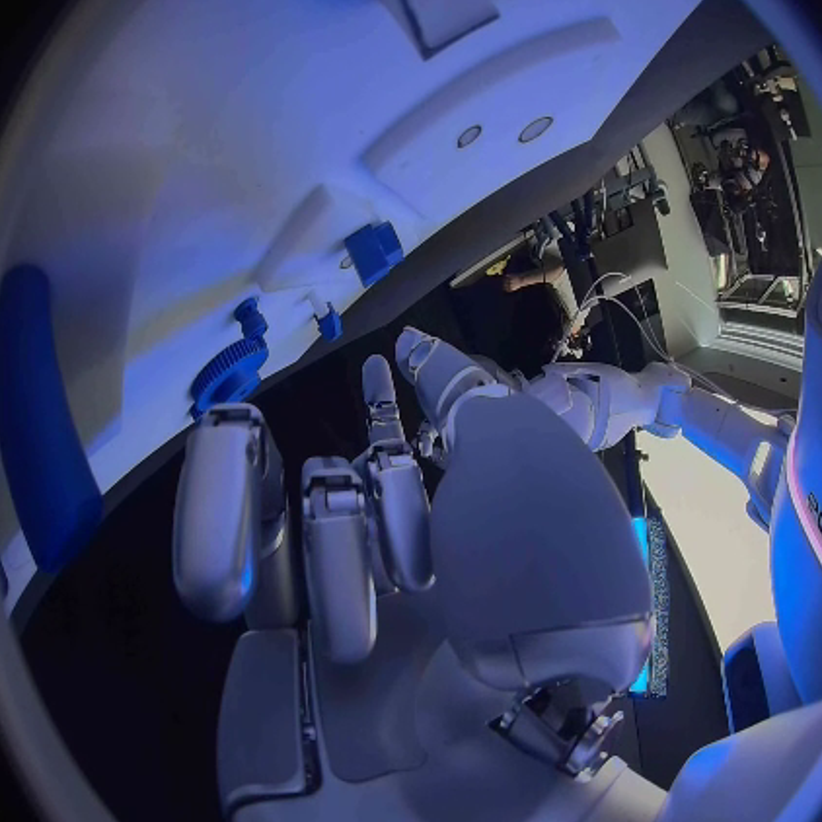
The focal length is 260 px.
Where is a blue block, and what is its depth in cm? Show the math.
Pixel: (374, 252)
Opposite edges: (364, 229), (386, 273)
Apparent size = √((386 − 364)² + (273 − 229)²) = 49 px
True size ≈ 2.3 cm
Depth = focal length × true size ÷ apparent size = 260 × 2.3 ÷ 49 = 12.2 cm
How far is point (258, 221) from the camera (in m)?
0.068
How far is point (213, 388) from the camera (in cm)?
12.5
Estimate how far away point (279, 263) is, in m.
0.091
